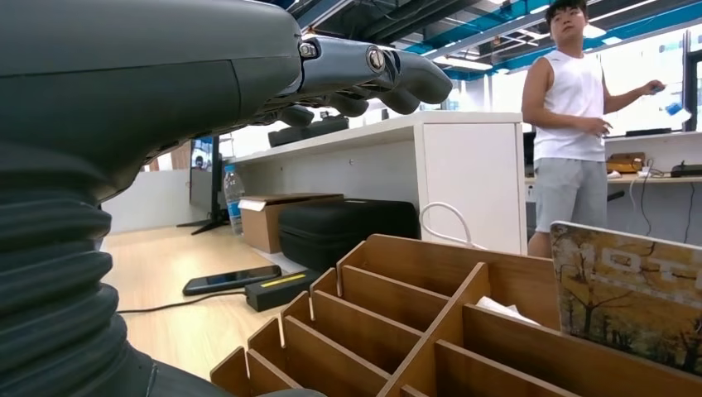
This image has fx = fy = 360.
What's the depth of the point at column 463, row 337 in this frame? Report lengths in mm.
Looks like 175 millimeters.
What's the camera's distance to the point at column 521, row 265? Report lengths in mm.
Depth: 179 millimeters.
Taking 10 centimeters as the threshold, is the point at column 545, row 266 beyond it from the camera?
yes
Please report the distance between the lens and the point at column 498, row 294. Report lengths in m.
It's about 0.190 meters away.
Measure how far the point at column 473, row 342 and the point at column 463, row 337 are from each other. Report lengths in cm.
It comes to 0.5 centimeters.
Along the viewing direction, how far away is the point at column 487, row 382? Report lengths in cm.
14.1 centimeters or so.
